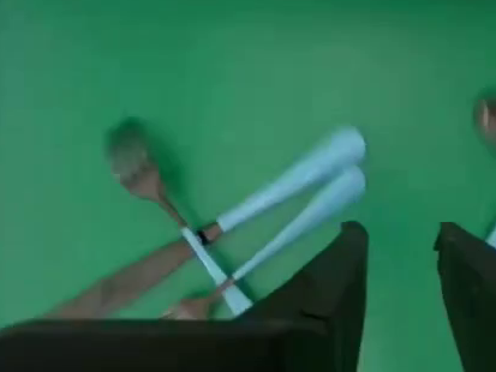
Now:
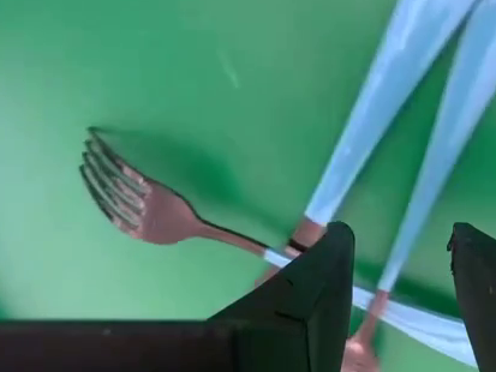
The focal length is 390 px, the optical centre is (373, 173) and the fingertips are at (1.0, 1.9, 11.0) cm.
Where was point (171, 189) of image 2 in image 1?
[158, 169]
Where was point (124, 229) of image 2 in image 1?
[114, 171]
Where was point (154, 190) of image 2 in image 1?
[148, 164]
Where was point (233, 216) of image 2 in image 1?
[176, 202]
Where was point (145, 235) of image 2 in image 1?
[127, 184]
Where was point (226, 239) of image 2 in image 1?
[168, 210]
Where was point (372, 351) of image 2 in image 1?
[208, 313]
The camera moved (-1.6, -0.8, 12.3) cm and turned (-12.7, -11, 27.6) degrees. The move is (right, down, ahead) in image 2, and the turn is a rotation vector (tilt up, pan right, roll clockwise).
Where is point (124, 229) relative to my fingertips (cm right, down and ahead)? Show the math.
Same point in image 1: (114, 171)
Lens distortion: small
Corrected for the turn = (114, 171) rotated by (12.7, 11, -27.6) degrees = (215, 183)
Parallax in x = 215 - 124 = 91 px
Pixels from centre = 215 - 373 = -158 px
Depth = (focal length * move right - pixels from centre * move ahead) / parallax = (390 * (-1.6) - (-158) * 12.3) / 91 = (-624 - (-1943.4)) / 91 = 1319.4 / 91 = 14.5 cm
Right of the camera = (x - centre x) * depth / focal length = (124 - 373) * 14.5 / 390 = -9.3 cm
Down from the camera = (y - centre y) * depth / focal length = (229 - 173) * 14.5 / 390 = 2.1 cm
From the fingertips = (right, down, depth) - fingertips = (-9.3, 2.1, 14.5) - (1.0, 1.9, 11.0) = (-10.3, 0.2, 3.5) cm
Would closing now pinch that exact spot? no
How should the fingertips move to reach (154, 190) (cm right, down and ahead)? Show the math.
Same point in image 1: (148, 164)
Lens distortion: small
Corrected for the turn = (148, 164) rotated by (12.7, 11, -27.6) degrees = (236, 165)
Parallax in x = 236 - 154 = 82 px
Pixels from centre = 236 - 373 = -137 px
Depth = (focal length * move right - pixels from centre * move ahead) / parallax = (390 * (-1.6) - (-137) * 12.3) / 82 = (-624 - (-1685.1)) / 82 = 1061.1 / 82 = 12.9 cm
Right of the camera = (x - centre x) * depth / focal length = (154 - 373) * 12.9 / 390 = -7.2 cm
Down from the camera = (y - centre y) * depth / focal length = (190 - 173) * 12.9 / 390 = 0.6 cm
From the fingertips = (right, down, depth) - fingertips = (-7.2, 0.6, 12.9) - (1.0, 1.9, 11.0) = (-8.2, -1.3, 1.9) cm
Would closing now pinch that exact spot? no
